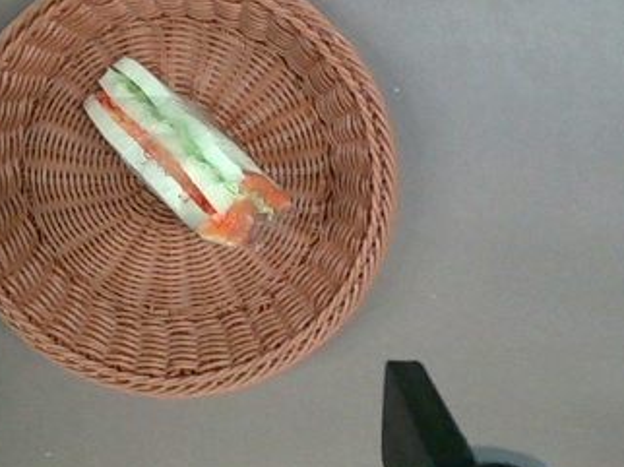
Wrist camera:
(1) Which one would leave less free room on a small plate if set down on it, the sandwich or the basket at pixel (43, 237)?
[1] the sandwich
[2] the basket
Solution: 2
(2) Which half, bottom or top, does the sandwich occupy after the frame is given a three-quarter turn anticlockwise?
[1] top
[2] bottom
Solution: 1
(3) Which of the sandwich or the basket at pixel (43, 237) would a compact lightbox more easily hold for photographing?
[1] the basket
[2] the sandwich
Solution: 2
